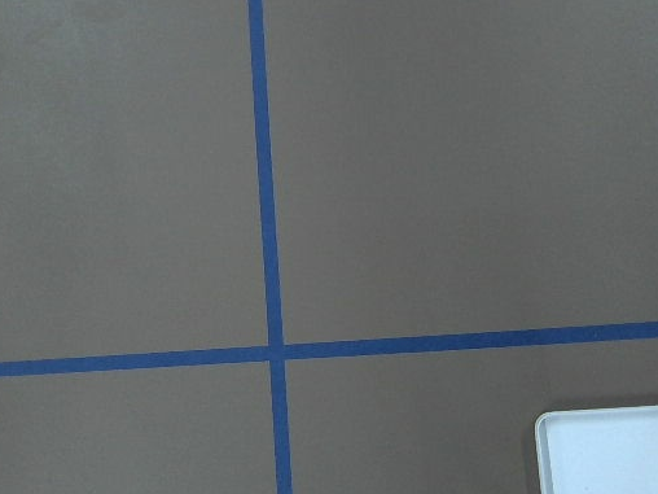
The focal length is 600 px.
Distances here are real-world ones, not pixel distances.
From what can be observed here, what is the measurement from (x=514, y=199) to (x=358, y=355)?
145mm

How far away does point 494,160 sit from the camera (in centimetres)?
40.1

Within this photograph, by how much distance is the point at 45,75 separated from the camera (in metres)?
0.441

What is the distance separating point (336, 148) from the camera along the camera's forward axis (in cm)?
41.3

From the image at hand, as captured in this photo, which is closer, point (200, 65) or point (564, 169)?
point (564, 169)

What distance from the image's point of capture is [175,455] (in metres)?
0.404

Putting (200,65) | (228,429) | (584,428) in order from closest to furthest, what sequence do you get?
(584,428) < (228,429) < (200,65)

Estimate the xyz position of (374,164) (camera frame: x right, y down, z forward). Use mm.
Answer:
(31, -56, 409)

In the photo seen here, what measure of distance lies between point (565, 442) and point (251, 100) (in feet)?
1.000

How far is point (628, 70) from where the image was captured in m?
0.398

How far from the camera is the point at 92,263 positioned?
42.3 centimetres

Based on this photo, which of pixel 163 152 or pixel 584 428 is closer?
pixel 584 428

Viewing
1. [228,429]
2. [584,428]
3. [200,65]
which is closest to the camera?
[584,428]

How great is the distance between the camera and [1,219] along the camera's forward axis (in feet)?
1.421

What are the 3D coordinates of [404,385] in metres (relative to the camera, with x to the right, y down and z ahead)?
(0.049, 0.090, 0.393)

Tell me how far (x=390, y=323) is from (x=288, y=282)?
74mm

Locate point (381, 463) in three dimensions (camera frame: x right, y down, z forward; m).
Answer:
(0.034, 0.140, 0.390)

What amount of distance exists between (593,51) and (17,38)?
1.349 ft

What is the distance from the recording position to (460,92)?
16.06 inches

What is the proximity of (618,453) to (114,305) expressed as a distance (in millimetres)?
342

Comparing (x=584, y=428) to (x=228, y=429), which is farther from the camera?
(x=228, y=429)

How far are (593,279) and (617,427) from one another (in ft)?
0.302

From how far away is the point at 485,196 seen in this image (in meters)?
0.400
